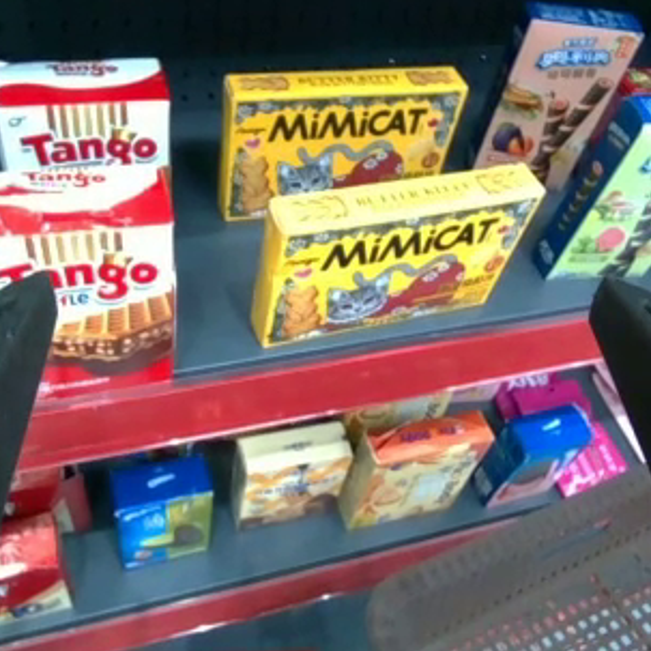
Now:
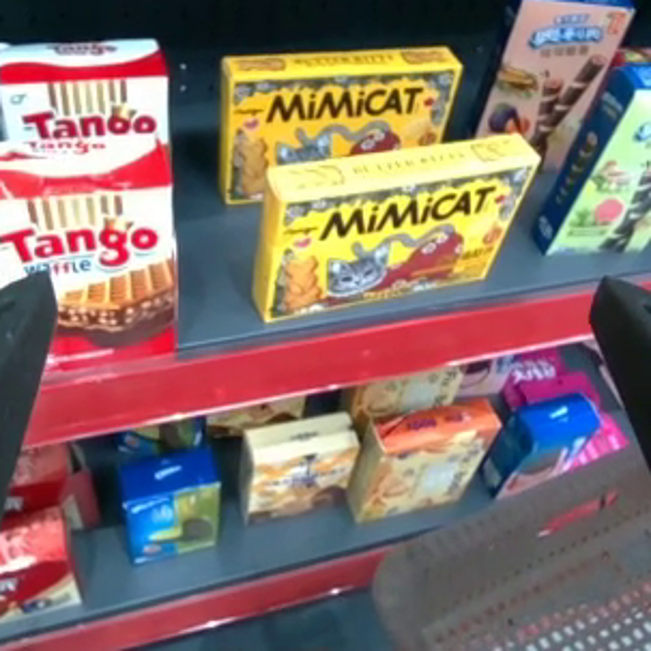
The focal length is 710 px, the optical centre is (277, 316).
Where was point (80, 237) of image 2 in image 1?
[78, 271]
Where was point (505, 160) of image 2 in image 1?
[510, 192]
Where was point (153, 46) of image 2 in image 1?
[155, 66]
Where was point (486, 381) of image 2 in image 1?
[479, 389]
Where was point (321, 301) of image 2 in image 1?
[320, 328]
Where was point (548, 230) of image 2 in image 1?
[549, 255]
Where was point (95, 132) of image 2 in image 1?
[94, 154]
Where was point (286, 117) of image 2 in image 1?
[289, 136]
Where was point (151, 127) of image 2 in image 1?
[151, 150]
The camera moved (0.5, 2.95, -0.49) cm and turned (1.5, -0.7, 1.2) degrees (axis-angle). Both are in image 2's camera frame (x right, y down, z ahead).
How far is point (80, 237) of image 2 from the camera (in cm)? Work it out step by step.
Same point in image 1: (78, 271)
Lens distortion: small
With the camera's turn undone = (78, 271) rotated by (-1.5, 0.7, -1.2) degrees = (87, 294)
Disparity in y = 294 - 237 = 57 px
Pixels from centre = 294 - 316 = -22 px
Depth = (focal length · move down - pixels from centre · move ahead) / disparity = (710 · 2.95 - (-22) · (-0.49)) / 57 = (2094.5 - 10.78) / 57 = 2083.72 / 57 = 36.6 cm
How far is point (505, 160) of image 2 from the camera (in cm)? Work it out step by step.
Same point in image 1: (510, 192)
Lens distortion: small
With the camera's turn undone = (510, 192) rotated by (-1.5, 0.7, -1.2) degrees = (516, 206)
Disparity in y = 206 - 160 = 46 px
Pixels from centre = 206 - 316 = -110 px
Depth = (focal length · move down - pixels from centre · move ahead) / disparity = (710 · 2.95 - (-110) · (-0.49)) / 46 = (2094.5 - 53.9) / 46 = 2040.6 / 46 = 44.4 cm
